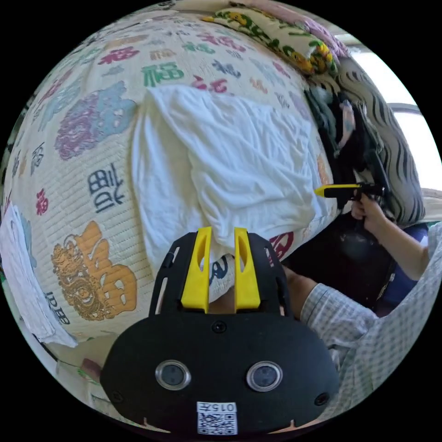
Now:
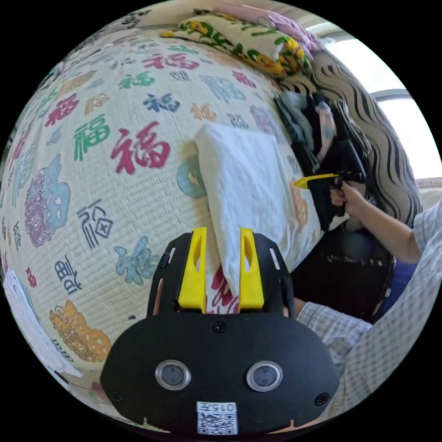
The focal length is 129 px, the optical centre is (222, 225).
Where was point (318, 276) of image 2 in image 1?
[331, 252]
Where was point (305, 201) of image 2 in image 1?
[328, 177]
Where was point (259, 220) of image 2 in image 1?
[300, 173]
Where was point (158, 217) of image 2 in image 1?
[230, 143]
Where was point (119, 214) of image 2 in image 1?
[194, 132]
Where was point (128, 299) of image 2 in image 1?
[182, 217]
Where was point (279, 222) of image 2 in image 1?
[311, 182]
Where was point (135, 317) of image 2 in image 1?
hidden
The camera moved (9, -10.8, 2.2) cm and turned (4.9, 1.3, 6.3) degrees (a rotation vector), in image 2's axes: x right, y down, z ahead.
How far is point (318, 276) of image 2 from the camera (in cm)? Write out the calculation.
In image 1: (331, 252)
Lens distortion: too large to triangulate
Depth by eye: about 43.6 cm
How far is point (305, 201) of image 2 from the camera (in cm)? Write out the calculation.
In image 1: (328, 177)
Lens distortion: too large to triangulate
Depth by eye: about 36.4 cm
